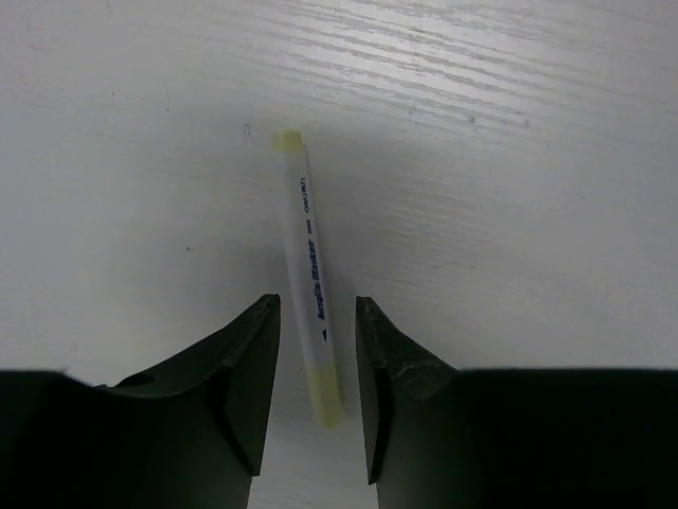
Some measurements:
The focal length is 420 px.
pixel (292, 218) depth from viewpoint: 16 centimeters
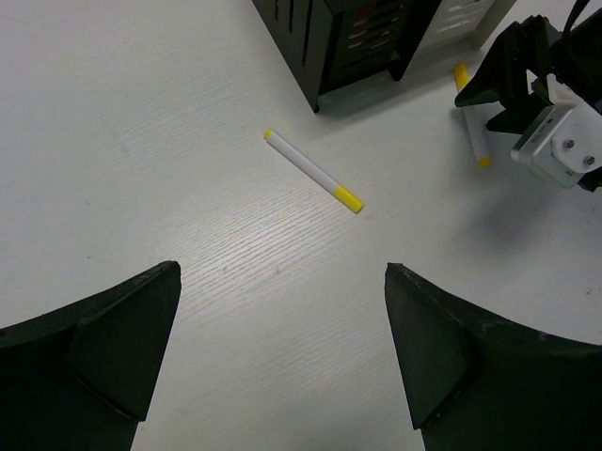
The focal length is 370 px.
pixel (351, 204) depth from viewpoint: 36 centimeters
